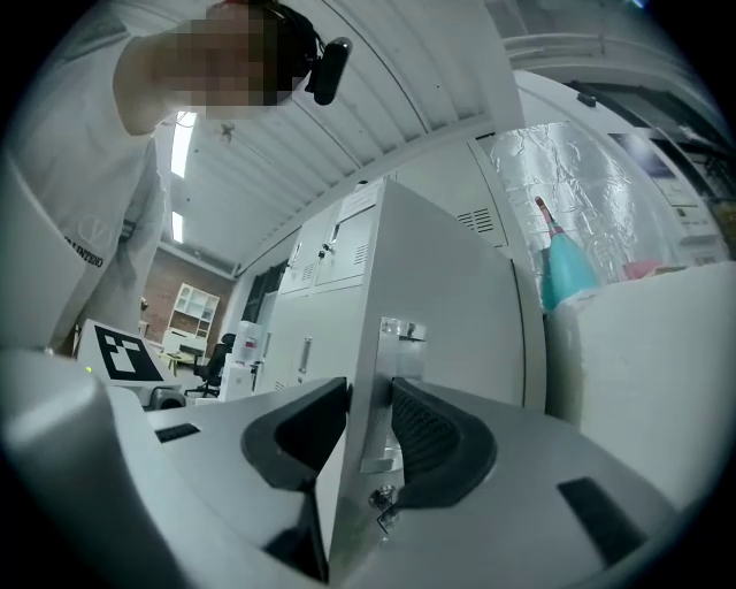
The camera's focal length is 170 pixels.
Operator: Determine whether the spot at column 251, row 231 is positioned farther from the camera than the bright metal latch plate located at column 397, row 334. Return a boolean.
Robot: true
Operator: The spot at column 332, row 319 further away than the spot at column 511, row 234? Return a boolean.
Robot: true
Operator: Compare the depth of the spot at column 319, row 350 and the spot at column 278, row 207; which is closer to the camera?
Robot: Should be the spot at column 319, row 350.
Operator: Between the spot at column 293, row 343 and the spot at column 219, row 293, which is nearer the lens?
Robot: The spot at column 293, row 343, by the look of it.
Operator: How far do you reckon the spot at column 251, row 231 is from the bright metal latch plate located at column 397, row 334?
Robot: The distance is about 3.459m.
Operator: Estimate, in the real 3D scene, the distance from the spot at column 219, row 293 to the spot at column 332, row 319.
Robot: About 4.869m, straight-line.
Operator: What's the 3D distance the spot at column 511, row 234 to the spot at column 278, row 207?
Robot: It's about 2.624m.
